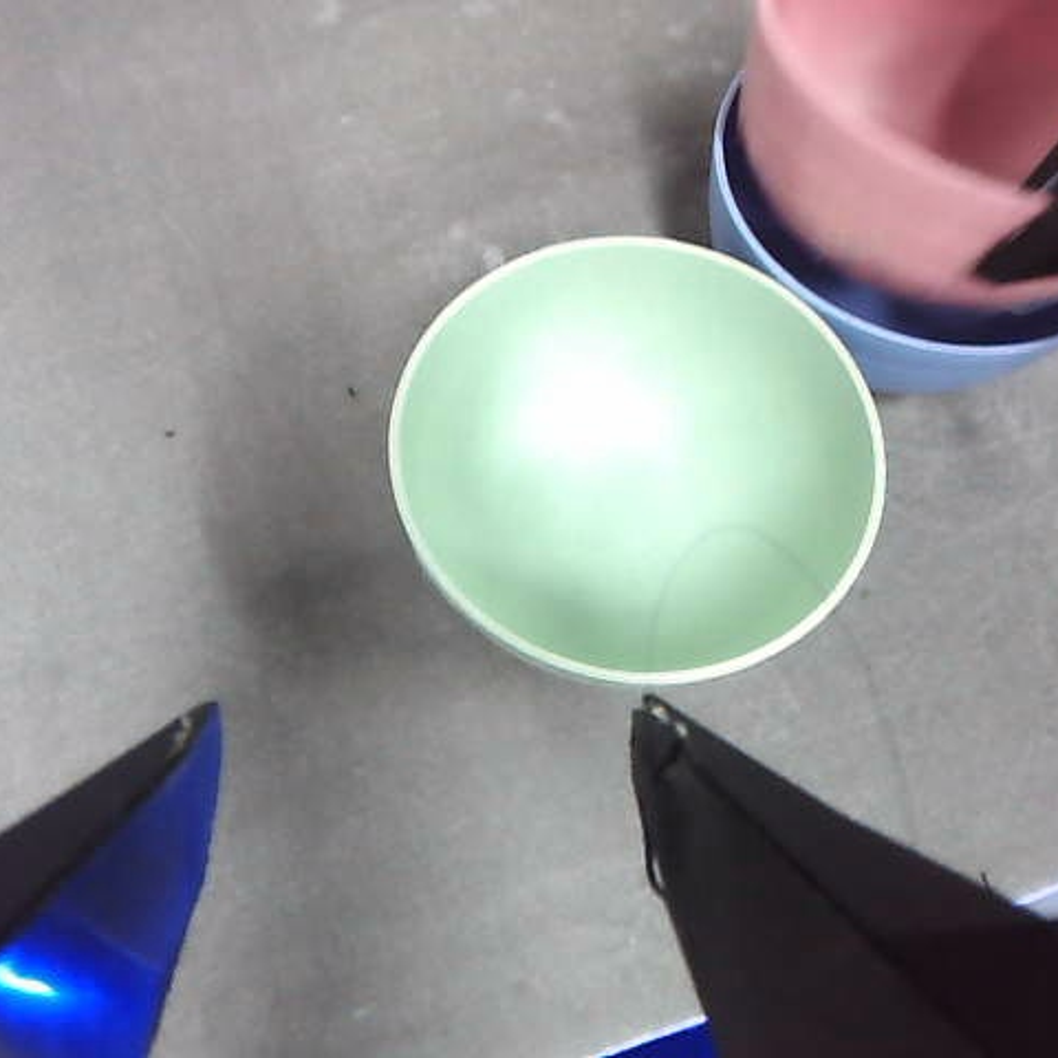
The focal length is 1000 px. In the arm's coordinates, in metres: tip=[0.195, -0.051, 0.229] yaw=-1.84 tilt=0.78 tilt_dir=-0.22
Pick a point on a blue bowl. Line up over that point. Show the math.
Blue bowl: at (913, 347)
Where the gripper would land: (467, 900)
Gap right in the picture ≈ 0.143 m
Gap up in the picture ≈ 0.158 m
Picture right, in the arm's axes = (cos(yaw), sin(yaw)) = (cos(-1.84), sin(-1.84)) = (-0.266, -0.964)
Picture up, in the arm's axes = (-sin(yaw), cos(yaw)) = (0.964, -0.266)
Move = gap right * picture right + gap up * picture up = 0.143 * (-0.266, -0.964) + 0.158 * (0.964, -0.266) = (0.114, -0.180) m
New position = tip + move = (0.195, -0.051) + (0.114, -0.180) = (0.309, -0.231) m
Distance to move = sqrt(0.114^2 + (-0.180)^2) = 0.213 m
Lined up to begin with (within 0.02 m)? 0.213 >= 0.02, so no
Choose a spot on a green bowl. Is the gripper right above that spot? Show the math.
Green bowl: at (635, 439)
Where the gripper would land: (467, 900)
Gap right in the picture ≈ 0.067 m
Gap up in the picture ≈ 0.163 m
Picture right, in the arm's axes = (cos(yaw), sin(yaw)) = (cos(-1.84), sin(-1.84)) = (-0.266, -0.964)
Picture up, in the arm's axes = (-sin(yaw), cos(yaw)) = (0.964, -0.266)
Move = gap right * picture right + gap up * picture up = 0.067 * (-0.266, -0.964) + 0.163 * (0.964, -0.266) = (0.139, -0.108) m
New position = tip + move = (0.195, -0.051) + (0.139, -0.108) = (0.334, -0.159) m
Distance to move = sqrt(0.139^2 + (-0.108)^2) = 0.176 m
Lined up (within 0.02 m)? 0.176 >= 0.02, so no
